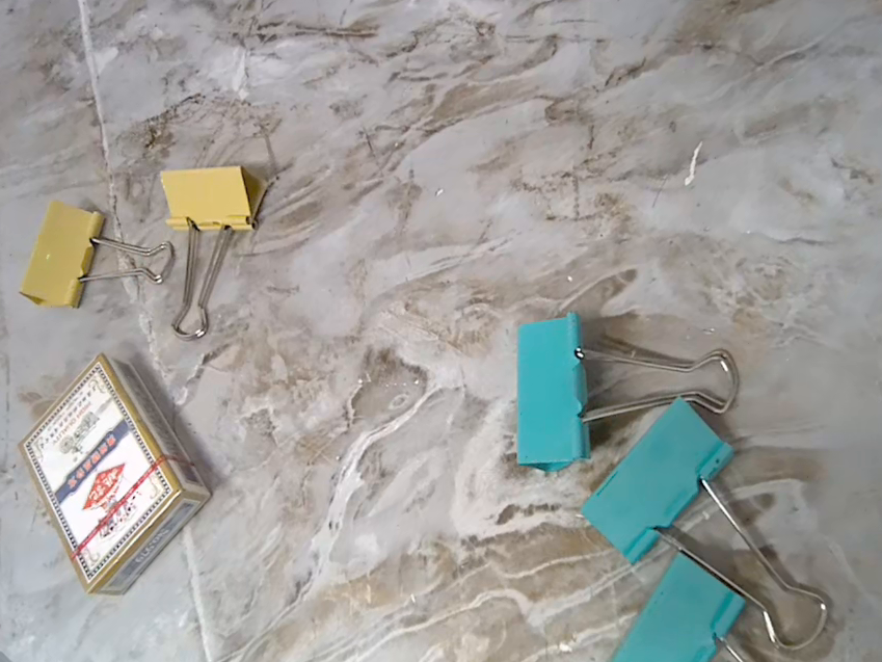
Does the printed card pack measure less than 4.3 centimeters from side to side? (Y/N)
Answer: N.
